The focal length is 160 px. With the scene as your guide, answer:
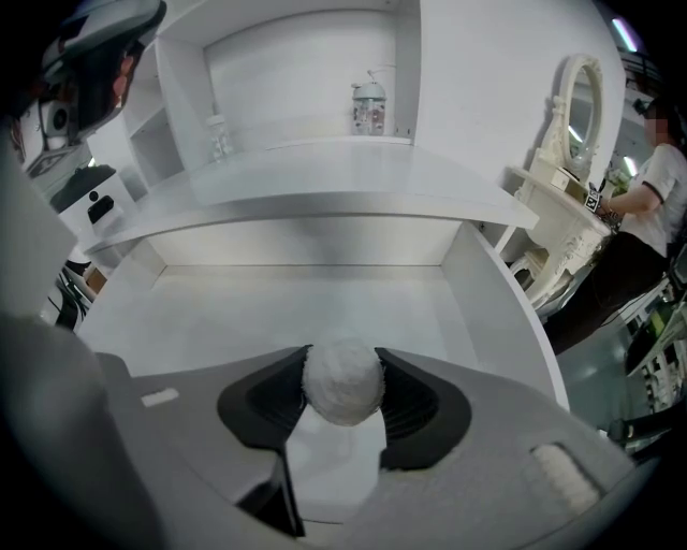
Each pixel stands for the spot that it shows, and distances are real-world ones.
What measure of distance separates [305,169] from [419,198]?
4.79 inches

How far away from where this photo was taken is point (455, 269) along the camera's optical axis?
19.1cm

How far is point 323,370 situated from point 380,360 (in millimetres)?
36

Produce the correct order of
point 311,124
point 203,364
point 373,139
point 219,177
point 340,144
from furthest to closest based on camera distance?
point 311,124 > point 373,139 > point 340,144 > point 219,177 > point 203,364

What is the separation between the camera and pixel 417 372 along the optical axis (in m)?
0.069

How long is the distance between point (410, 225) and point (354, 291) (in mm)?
108

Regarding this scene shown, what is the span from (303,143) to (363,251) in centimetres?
36.6

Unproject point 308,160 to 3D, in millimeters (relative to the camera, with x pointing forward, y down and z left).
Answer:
(188, -147, 46)

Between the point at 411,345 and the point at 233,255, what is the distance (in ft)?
0.906

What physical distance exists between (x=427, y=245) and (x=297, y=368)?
20.6cm

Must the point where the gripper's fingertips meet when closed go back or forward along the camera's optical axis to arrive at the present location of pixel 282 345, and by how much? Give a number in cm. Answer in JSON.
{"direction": "forward", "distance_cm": 5.6}

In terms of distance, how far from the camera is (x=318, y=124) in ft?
1.519

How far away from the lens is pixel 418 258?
221 mm

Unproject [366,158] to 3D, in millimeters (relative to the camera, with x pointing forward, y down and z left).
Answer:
(185, -147, -30)

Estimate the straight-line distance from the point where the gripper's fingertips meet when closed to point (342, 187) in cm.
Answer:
11.3

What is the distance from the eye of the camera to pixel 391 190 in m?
0.103

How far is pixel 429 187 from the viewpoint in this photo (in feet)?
0.371

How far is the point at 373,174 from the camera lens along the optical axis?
0.132m

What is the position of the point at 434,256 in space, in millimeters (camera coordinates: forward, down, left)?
(216, -22, -131)

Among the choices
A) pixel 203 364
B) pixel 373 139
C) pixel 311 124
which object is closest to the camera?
pixel 203 364

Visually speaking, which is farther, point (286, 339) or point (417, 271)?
point (417, 271)

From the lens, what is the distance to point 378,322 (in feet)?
0.584

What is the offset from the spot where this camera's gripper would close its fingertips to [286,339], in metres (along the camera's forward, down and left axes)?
(0.060, 0.023, 0.057)

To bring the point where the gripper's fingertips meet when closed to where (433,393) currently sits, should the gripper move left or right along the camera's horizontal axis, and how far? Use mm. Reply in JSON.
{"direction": "right", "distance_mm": 44}

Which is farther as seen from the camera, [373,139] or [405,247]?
[373,139]

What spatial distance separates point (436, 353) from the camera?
15.1 cm

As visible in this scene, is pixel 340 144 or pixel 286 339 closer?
pixel 286 339
